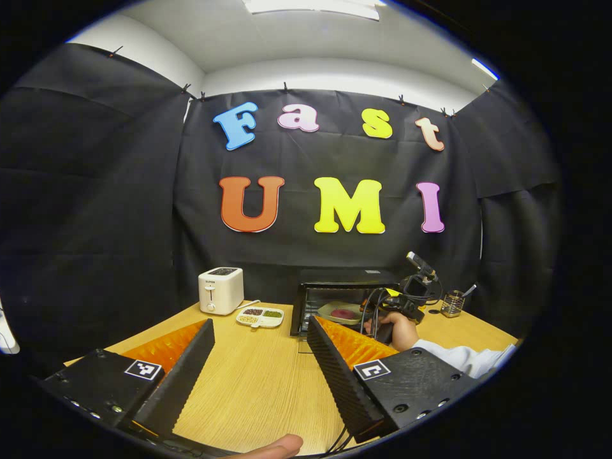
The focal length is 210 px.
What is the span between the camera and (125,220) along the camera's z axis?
1.845 feet

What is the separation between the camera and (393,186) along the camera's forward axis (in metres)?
0.92

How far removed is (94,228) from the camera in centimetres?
43.2

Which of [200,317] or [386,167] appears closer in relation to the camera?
[200,317]

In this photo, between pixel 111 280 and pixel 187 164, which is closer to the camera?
pixel 111 280

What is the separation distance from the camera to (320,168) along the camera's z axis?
3.024ft

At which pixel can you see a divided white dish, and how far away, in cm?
(259,317), 56.3 cm

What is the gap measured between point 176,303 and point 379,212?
42.60 inches

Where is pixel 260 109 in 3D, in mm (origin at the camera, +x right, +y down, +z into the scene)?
(-212, -755, 929)

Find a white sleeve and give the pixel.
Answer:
(464,356)

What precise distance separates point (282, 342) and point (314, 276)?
22.0cm

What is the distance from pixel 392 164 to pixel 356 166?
20.5cm

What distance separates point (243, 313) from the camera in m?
0.57

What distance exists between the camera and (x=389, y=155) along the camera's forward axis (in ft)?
3.10

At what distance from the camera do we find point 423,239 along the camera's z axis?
2.828ft

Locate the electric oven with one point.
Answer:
(347, 300)

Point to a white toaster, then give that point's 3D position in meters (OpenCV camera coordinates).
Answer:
(220, 290), at (-0.260, 0.219, 0.571)

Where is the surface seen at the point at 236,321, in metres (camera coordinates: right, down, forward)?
(-0.201, 0.325, 0.543)

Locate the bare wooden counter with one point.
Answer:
[254,382]

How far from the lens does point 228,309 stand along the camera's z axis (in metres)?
0.58

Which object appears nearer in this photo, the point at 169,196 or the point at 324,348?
the point at 324,348

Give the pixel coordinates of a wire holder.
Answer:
(452, 303)

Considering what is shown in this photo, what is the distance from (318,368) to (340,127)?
113.2 centimetres
